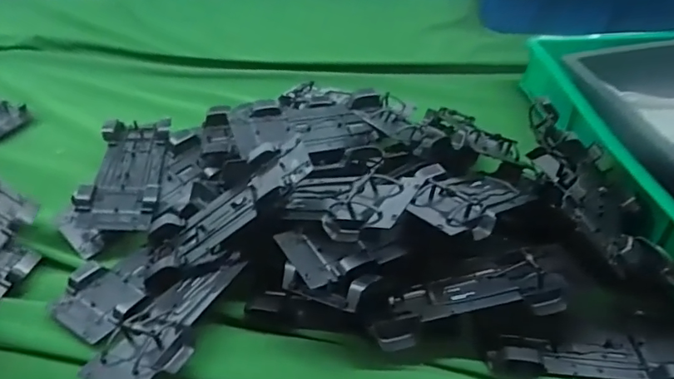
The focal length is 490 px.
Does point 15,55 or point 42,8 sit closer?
point 15,55

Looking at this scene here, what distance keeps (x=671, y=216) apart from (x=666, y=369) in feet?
0.546

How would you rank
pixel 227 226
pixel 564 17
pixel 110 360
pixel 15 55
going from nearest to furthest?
1. pixel 110 360
2. pixel 227 226
3. pixel 15 55
4. pixel 564 17

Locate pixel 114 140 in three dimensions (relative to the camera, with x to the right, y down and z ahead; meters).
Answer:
(-0.278, -0.062, 0.616)

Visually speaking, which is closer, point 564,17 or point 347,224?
point 347,224

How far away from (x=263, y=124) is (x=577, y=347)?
1.260 feet

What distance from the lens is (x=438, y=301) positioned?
41.7 centimetres

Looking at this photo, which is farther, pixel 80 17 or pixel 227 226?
pixel 80 17

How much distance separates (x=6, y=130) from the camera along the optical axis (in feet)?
2.260

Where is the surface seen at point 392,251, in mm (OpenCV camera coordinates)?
(50, 55, 442)

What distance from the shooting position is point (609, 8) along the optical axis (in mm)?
888

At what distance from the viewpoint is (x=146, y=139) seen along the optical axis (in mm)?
624

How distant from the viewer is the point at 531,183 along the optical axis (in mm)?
513

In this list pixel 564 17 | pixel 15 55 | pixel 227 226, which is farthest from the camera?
pixel 564 17

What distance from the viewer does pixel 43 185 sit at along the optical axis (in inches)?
25.72

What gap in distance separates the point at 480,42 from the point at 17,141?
0.773 meters

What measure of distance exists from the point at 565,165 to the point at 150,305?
424 millimetres

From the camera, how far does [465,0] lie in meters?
1.072

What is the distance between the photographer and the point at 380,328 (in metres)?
0.409

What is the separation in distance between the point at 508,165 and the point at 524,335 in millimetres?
189

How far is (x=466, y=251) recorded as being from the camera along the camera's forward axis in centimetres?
47.2

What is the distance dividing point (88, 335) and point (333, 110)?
354mm

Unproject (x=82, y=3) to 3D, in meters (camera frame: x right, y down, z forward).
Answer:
(-0.536, -0.392, 1.041)
